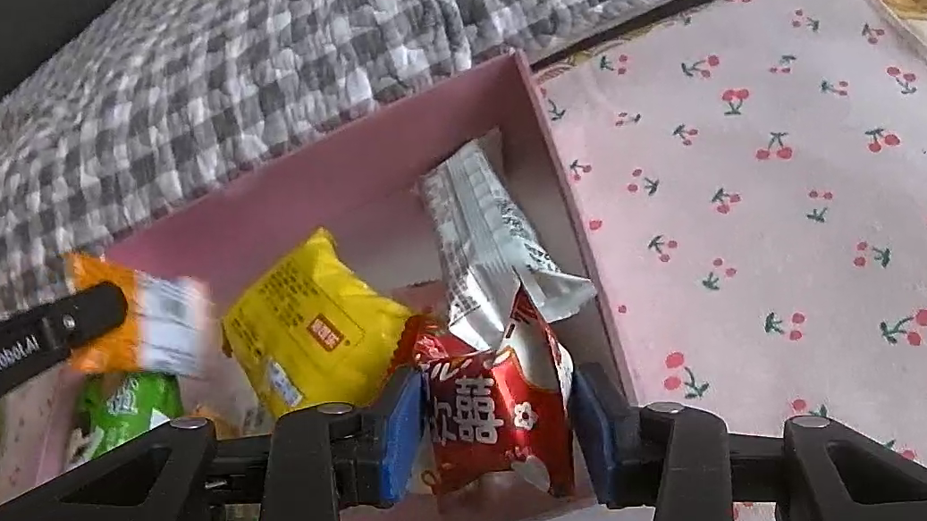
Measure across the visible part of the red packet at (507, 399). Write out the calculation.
Physical size ≈ 2.6 cm
Edge pixels: (430, 420), (561, 386)
Size in the image = √((561 - 430)² + (420 - 386)²) = 135 px
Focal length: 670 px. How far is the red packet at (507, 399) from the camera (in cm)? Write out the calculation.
Depth = focal length · physical size / size in the image = 670 · 2.6 / 135 = 12.9 cm
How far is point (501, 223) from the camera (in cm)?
20.5
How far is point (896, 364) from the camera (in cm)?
17.1
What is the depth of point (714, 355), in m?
0.201
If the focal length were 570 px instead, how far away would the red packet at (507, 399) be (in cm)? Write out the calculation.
Depth = focal length · physical size / size in the image = 570 · 2.6 / 135 = 11.0 cm
